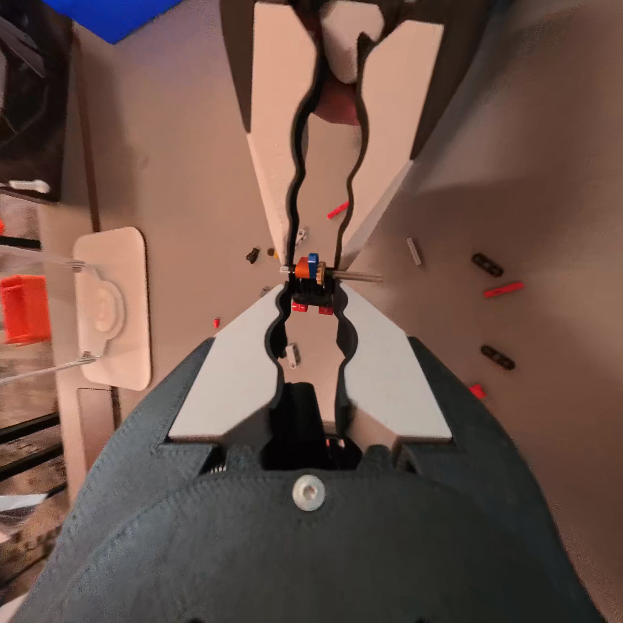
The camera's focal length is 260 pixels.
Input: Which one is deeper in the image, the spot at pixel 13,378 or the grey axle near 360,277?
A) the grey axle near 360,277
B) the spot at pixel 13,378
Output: B
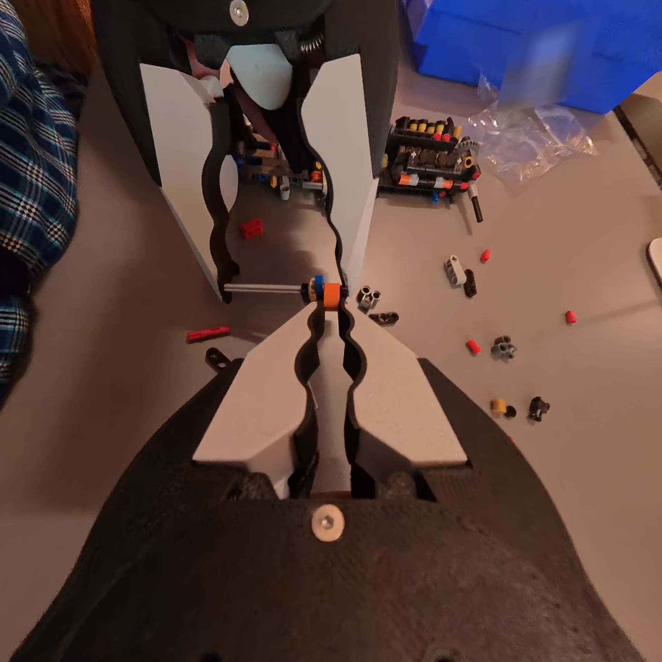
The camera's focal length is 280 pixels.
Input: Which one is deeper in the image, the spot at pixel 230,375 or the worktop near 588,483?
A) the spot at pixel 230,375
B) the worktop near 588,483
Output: B
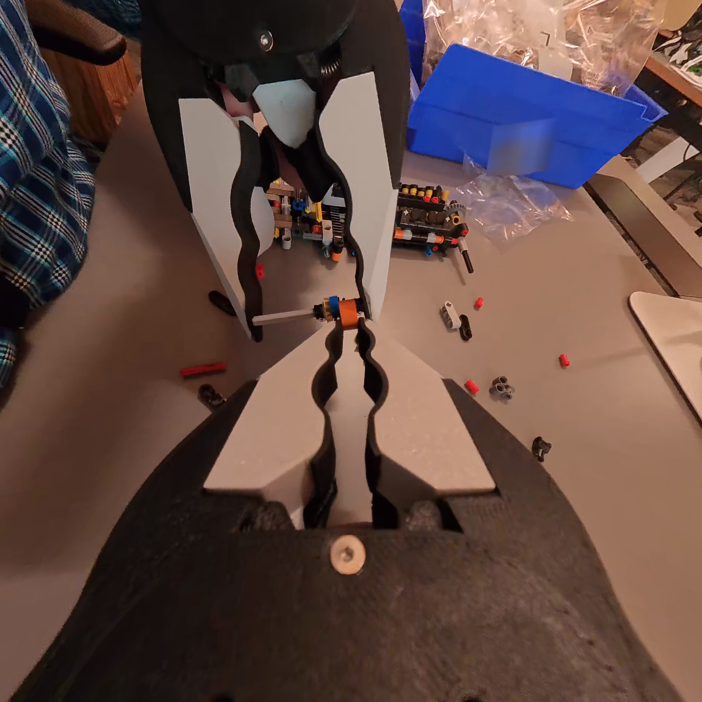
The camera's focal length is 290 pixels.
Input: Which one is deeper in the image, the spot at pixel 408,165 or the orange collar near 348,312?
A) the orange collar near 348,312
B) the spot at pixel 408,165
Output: B
